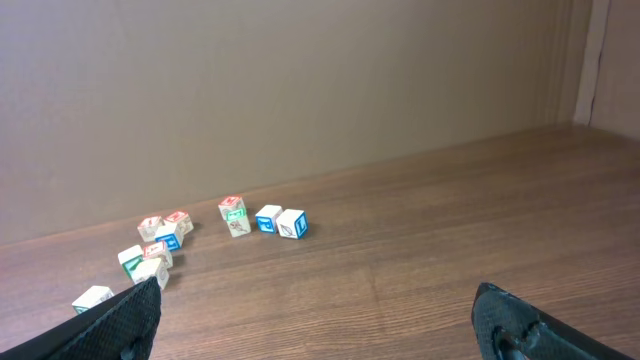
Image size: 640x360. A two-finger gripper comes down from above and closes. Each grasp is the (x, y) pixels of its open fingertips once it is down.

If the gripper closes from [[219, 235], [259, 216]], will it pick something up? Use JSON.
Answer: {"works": true}

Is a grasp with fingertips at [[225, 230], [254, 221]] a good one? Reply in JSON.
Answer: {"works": true}

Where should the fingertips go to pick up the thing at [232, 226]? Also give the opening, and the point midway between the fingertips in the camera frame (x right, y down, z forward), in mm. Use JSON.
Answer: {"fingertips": [[223, 232], [256, 221]], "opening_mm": 53, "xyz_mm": [-119, 75, 505]}

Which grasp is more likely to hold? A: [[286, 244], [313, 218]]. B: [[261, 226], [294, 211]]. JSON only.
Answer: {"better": "A", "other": "misses"}

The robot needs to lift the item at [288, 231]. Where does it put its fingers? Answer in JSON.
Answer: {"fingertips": [[276, 238], [311, 221]]}

